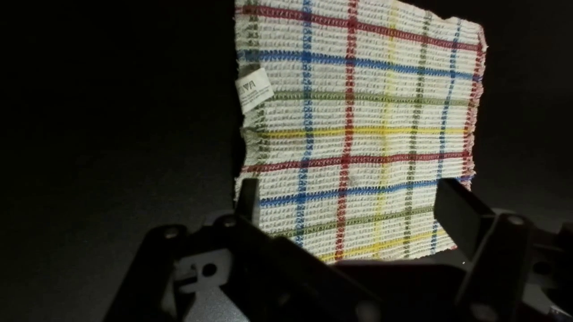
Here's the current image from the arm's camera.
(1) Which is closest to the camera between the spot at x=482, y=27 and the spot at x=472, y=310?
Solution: spot at x=472, y=310
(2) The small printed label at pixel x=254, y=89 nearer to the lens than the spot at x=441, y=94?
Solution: Yes.
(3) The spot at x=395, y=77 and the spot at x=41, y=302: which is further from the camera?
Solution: spot at x=395, y=77
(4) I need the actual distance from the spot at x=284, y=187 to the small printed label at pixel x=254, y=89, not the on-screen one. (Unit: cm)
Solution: 7.8
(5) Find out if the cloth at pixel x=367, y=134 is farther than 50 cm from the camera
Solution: No.
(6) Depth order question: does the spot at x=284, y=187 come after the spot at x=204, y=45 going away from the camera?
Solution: Yes.
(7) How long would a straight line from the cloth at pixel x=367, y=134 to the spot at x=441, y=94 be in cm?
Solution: 9.9
